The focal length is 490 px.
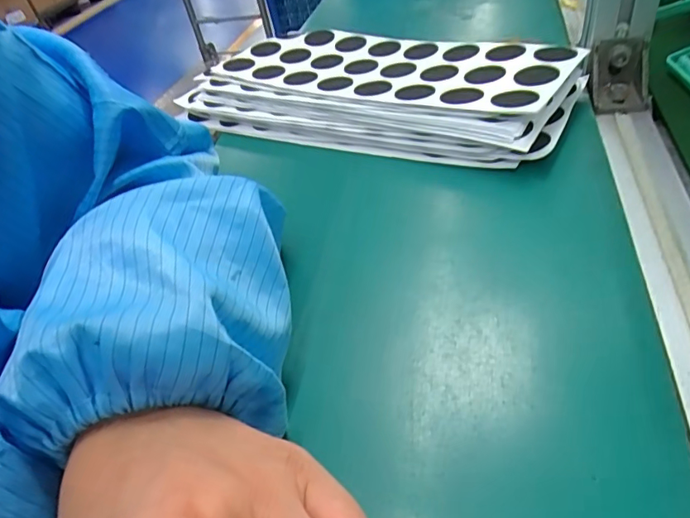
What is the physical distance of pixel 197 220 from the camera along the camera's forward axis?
0.211m

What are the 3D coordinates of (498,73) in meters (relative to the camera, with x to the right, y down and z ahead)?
(0.110, -0.133, 0.347)

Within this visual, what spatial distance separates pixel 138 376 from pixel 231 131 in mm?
307

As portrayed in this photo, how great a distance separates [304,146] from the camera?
39.1cm

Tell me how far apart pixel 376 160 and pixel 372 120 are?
0.029 meters

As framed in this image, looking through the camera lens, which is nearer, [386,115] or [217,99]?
[386,115]

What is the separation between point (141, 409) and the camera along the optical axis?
0.525ft

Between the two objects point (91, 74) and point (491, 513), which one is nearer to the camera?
point (491, 513)

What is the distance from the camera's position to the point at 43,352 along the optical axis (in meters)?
0.154

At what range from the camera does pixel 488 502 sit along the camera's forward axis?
0.181 meters

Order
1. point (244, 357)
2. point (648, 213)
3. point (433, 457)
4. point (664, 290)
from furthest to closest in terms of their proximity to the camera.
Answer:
point (648, 213) > point (664, 290) > point (433, 457) > point (244, 357)

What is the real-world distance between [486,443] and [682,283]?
0.131 metres

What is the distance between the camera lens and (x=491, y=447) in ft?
0.638

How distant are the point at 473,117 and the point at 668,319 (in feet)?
0.553

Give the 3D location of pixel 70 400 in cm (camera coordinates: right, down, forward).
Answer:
(-8.8, 4.5, 15.7)

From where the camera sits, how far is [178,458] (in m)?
0.139

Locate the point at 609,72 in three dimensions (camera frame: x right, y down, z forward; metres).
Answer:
(0.203, -0.144, 0.374)

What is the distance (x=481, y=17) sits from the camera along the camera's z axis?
22.09 inches

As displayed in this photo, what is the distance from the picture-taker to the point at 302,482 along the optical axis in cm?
14.3

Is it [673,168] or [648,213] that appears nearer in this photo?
[648,213]

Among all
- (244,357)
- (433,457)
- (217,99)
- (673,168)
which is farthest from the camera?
(217,99)

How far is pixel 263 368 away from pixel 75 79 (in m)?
0.180

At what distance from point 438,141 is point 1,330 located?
273 millimetres
